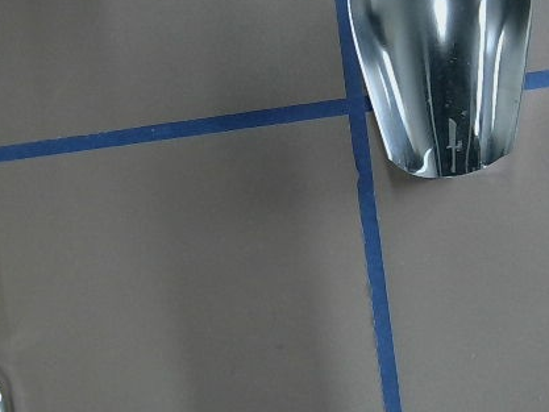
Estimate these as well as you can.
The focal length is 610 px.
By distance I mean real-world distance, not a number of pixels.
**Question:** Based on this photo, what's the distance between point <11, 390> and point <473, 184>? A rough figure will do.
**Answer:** approx. 315 millimetres

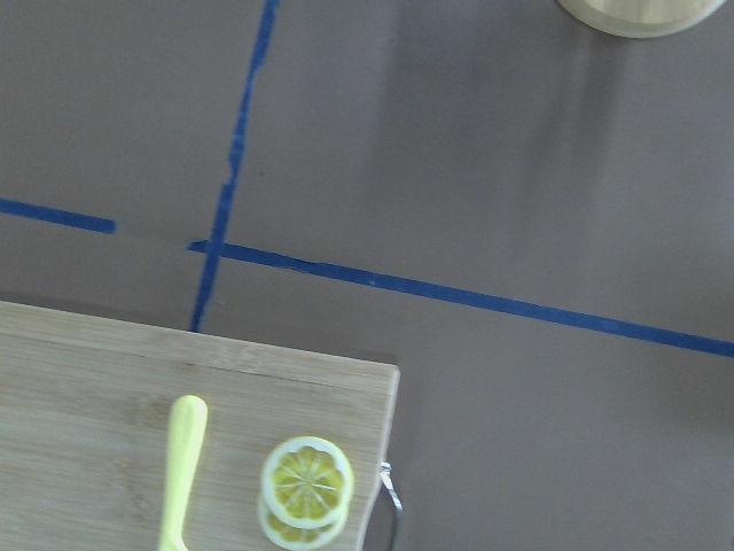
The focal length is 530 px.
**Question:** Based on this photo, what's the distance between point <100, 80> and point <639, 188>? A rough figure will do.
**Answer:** approx. 387 millimetres

